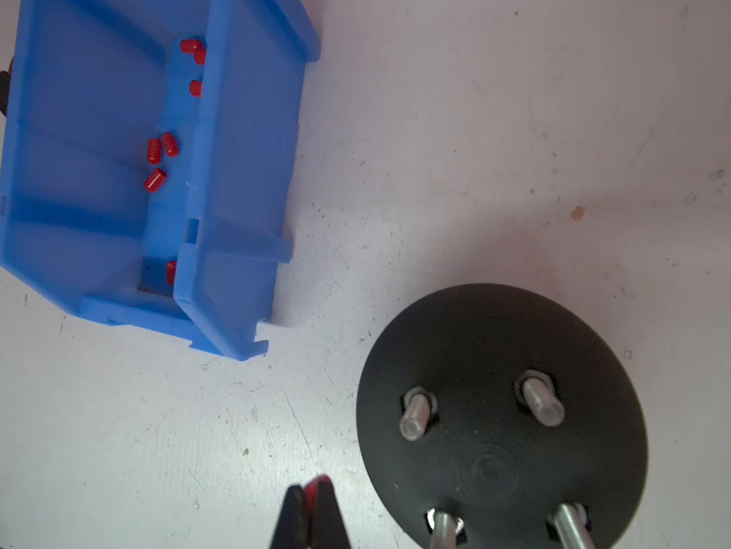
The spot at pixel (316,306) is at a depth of 28 centimetres.
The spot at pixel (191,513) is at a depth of 31 centimetres.
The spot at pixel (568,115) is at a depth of 25 centimetres.
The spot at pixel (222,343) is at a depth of 22 centimetres.
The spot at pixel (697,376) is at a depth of 23 centimetres.
